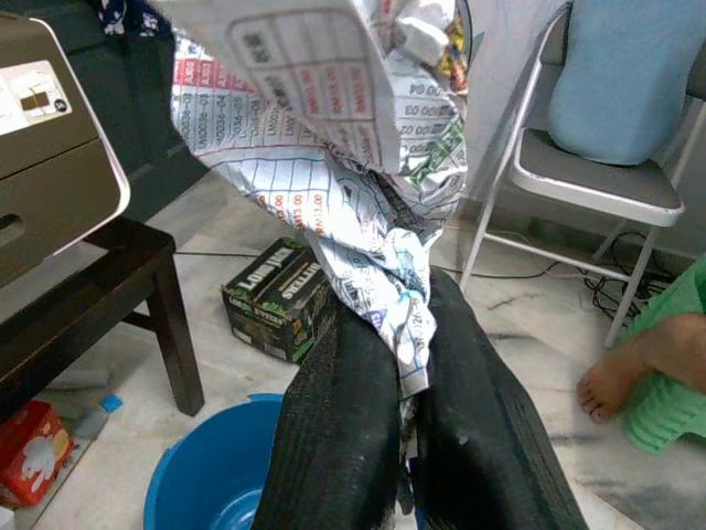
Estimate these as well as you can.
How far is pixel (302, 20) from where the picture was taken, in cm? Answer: 6.0cm.
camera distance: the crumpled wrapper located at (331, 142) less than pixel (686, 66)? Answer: Yes.
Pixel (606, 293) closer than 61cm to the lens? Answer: No.
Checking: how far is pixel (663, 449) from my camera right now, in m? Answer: 0.930m.
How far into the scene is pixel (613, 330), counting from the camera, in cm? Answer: 111.7cm.
